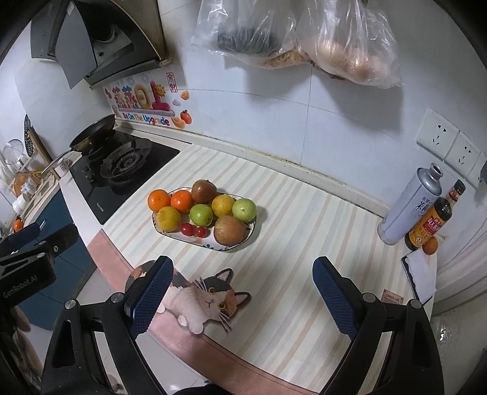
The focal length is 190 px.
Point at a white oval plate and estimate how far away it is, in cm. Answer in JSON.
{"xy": [207, 244], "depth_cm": 42.5}
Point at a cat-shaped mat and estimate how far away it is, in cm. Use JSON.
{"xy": [201, 299], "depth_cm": 36.3}
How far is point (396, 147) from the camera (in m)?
0.303
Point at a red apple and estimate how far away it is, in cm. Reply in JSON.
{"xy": [229, 230], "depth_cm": 38.8}
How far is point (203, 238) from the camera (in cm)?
44.6
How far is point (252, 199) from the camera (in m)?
0.519
